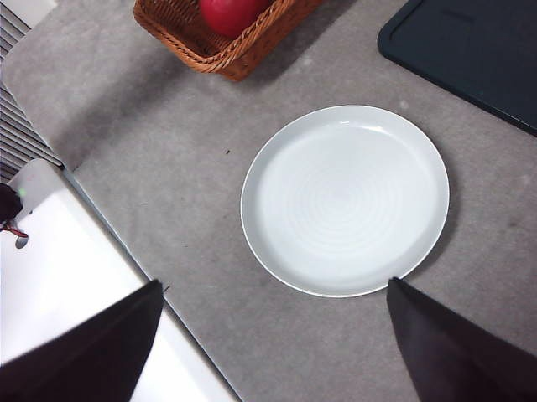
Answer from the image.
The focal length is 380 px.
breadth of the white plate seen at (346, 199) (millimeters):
184
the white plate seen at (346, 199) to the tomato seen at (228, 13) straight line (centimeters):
24.6
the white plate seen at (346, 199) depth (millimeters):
350
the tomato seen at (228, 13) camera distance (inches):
16.5
